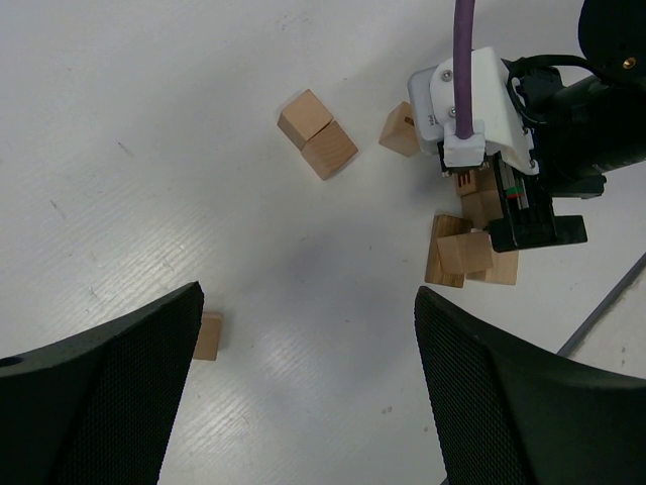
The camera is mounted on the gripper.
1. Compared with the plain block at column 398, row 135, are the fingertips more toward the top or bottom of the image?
Bottom
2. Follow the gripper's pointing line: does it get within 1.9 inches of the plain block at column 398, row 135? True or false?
False
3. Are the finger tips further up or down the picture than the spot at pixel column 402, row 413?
Up
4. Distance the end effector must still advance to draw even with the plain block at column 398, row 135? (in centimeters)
About 18.7 centimeters
